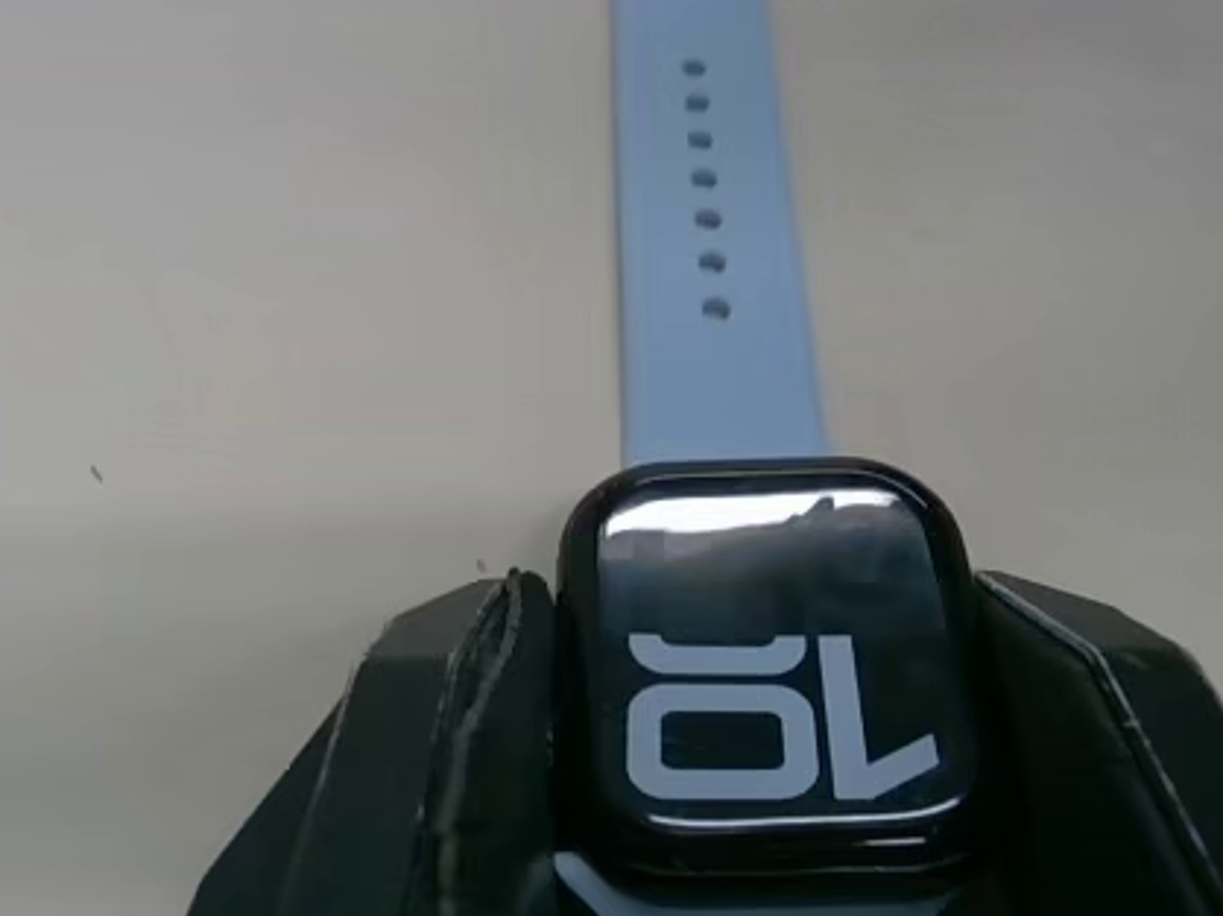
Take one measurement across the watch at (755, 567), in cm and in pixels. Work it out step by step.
True size: about 3.3 cm
Opposite edges: (563, 567), (966, 567)
Apparent size = 966 - 563 = 403 px
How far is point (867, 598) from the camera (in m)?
0.094
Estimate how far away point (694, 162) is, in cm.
13.7
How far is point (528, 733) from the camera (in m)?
0.082
